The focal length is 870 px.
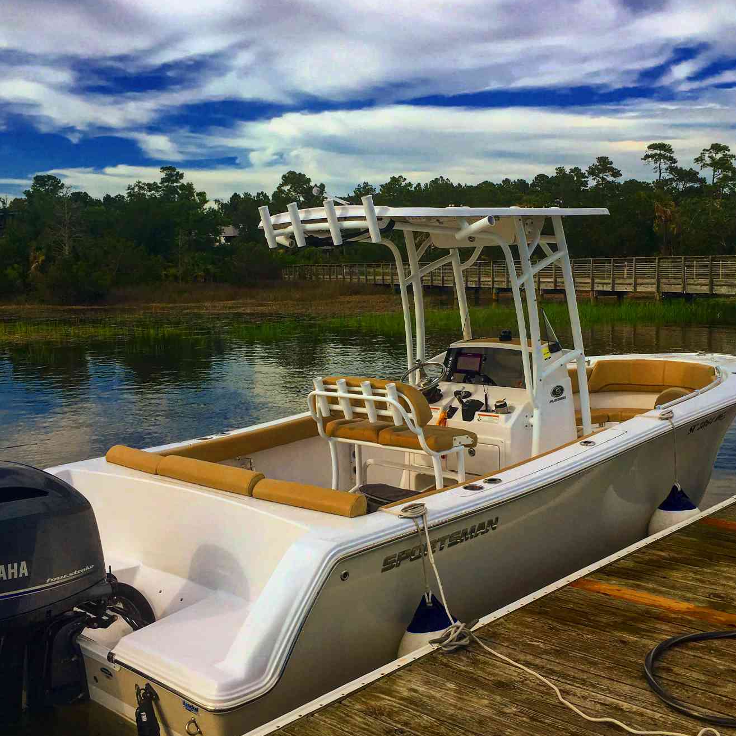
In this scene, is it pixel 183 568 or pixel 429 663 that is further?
pixel 183 568

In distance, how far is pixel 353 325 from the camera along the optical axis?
3015cm

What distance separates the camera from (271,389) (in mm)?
16879

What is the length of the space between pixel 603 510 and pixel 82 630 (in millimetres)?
3360

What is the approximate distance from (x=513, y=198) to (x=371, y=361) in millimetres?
44535

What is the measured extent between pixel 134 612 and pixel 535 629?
1902 millimetres

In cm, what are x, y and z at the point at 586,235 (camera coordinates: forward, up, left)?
(5539, 850, -1394)

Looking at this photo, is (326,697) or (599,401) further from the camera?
(599,401)

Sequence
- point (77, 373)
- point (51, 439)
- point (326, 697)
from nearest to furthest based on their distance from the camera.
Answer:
point (326, 697)
point (51, 439)
point (77, 373)

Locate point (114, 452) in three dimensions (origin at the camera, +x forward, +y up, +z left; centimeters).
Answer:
(510, -49, 148)

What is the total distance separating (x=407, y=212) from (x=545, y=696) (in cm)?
259

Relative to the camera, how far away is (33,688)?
3656mm

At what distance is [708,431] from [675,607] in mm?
2834

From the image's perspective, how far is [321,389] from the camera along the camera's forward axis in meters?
5.45

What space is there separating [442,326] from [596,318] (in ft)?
16.4

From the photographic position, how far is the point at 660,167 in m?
72.5

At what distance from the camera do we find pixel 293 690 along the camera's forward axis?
3695 mm

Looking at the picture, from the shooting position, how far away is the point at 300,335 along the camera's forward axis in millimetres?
27933

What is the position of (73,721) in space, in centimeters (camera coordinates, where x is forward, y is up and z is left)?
(405, -164, 136)

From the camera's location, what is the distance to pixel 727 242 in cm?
5439

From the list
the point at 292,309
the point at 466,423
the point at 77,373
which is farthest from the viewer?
the point at 292,309

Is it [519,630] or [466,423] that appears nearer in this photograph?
[519,630]

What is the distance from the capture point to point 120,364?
21.4 metres
